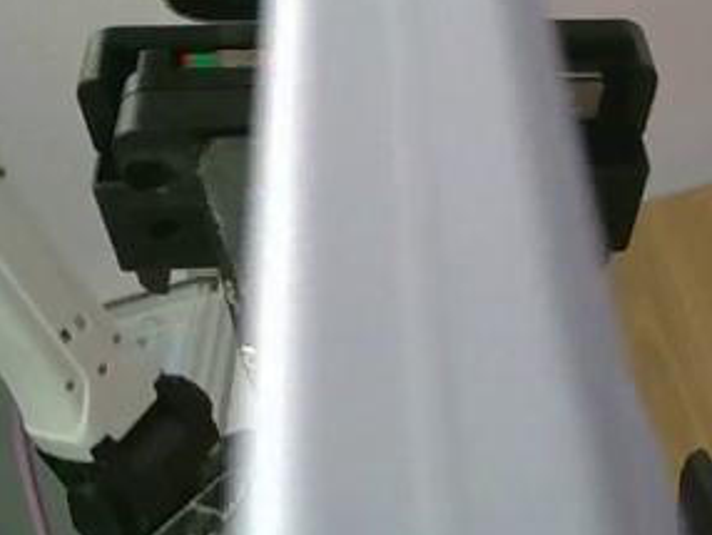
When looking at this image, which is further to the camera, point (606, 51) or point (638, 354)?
point (638, 354)

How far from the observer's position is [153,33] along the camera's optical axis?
174 mm

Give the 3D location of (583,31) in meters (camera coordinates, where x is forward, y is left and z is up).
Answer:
(0.171, -0.041, 0.043)

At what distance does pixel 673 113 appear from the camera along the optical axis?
2.619 feet

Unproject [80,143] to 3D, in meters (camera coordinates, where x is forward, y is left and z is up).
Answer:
(0.830, 0.224, 0.104)

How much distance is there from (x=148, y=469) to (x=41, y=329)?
0.333 feet

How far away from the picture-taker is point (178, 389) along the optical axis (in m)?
0.59

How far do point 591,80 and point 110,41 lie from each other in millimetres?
85

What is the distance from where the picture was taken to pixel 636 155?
0.582 feet

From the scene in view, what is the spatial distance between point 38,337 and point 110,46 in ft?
1.19

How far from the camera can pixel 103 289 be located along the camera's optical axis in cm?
92.4

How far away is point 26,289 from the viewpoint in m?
0.50

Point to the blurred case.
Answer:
(426,334)

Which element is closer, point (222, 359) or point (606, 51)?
point (606, 51)

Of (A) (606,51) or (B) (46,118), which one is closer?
(A) (606,51)

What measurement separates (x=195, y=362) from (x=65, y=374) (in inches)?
11.91

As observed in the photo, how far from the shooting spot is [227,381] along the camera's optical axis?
2.596 ft

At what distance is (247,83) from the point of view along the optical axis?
0.17 metres
